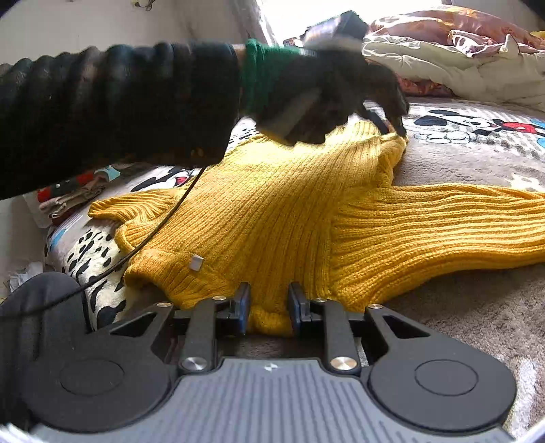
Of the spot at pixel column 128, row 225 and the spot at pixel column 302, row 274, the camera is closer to the spot at pixel column 302, row 274.
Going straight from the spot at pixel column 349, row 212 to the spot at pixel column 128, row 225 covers 255 millimetres.
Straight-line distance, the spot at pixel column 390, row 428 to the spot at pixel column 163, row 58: 222 millimetres.
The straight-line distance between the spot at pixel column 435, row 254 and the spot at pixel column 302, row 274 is 79 millimetres.
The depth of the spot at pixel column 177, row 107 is 162 millimetres.
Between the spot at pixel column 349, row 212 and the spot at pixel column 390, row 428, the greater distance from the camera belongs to the spot at pixel column 349, row 212.
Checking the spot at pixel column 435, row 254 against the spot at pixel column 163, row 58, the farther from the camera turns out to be the spot at pixel column 163, row 58.
